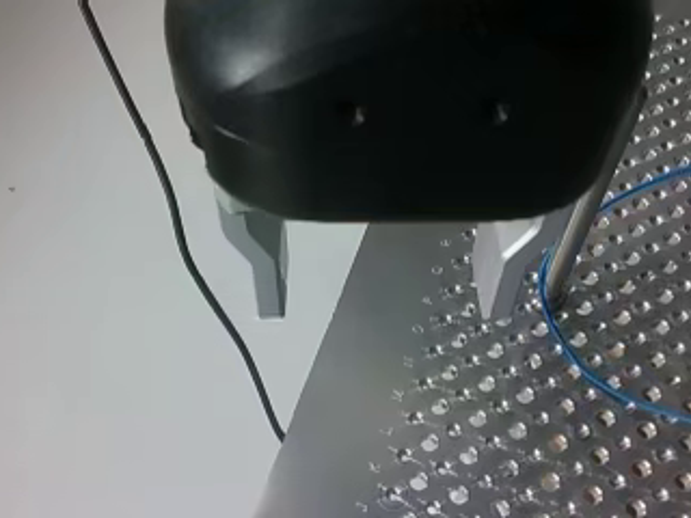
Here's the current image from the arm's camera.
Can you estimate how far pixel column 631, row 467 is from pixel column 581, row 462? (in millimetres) Roughly 24mm.
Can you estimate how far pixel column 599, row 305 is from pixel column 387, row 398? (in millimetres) Roughly 130mm.
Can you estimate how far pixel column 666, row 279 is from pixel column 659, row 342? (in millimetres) Roughly 40mm.
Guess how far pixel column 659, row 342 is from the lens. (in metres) Roughly 0.355m.
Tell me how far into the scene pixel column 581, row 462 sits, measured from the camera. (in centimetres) Roughly 32.5cm.
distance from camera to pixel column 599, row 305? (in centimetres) Roughly 36.9cm.
